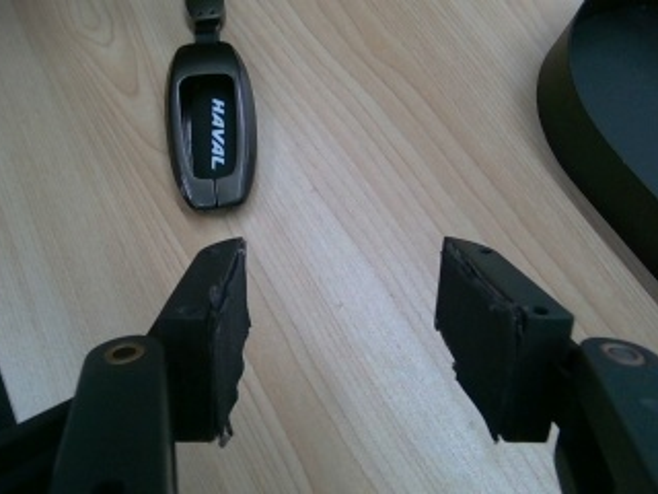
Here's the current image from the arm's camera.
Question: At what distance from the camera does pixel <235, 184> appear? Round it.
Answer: I'd estimate 19cm.

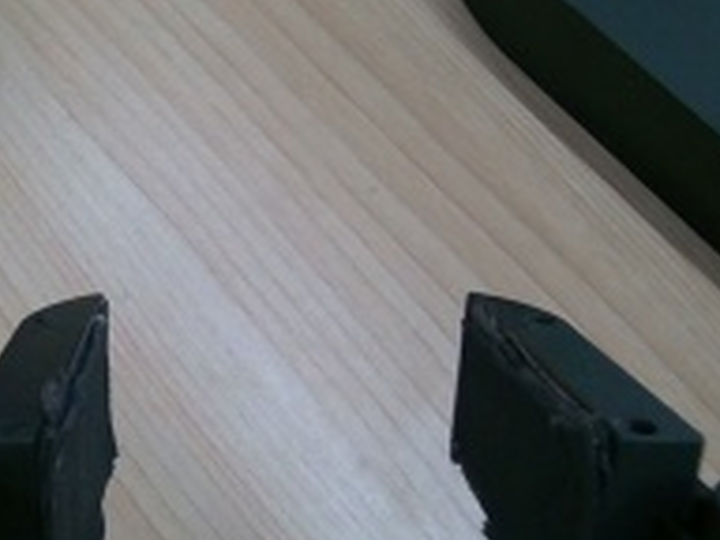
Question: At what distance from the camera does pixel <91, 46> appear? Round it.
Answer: I'd estimate 23cm.

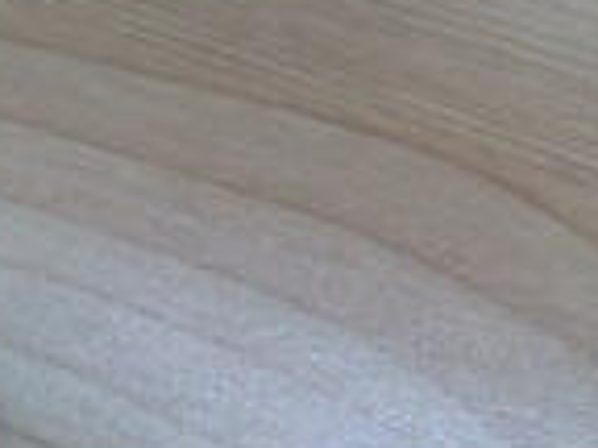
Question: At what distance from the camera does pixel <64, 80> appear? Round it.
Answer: I'd estimate 12cm.

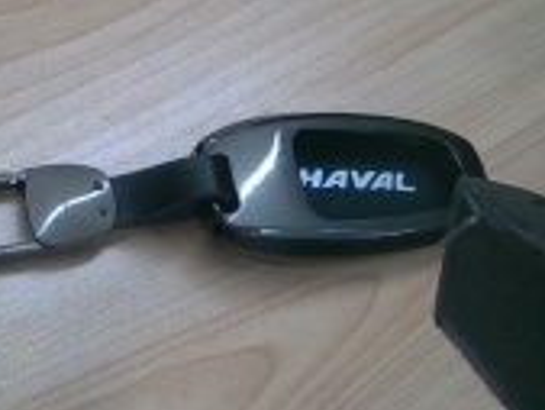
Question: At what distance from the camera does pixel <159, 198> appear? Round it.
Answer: I'd estimate 17cm.

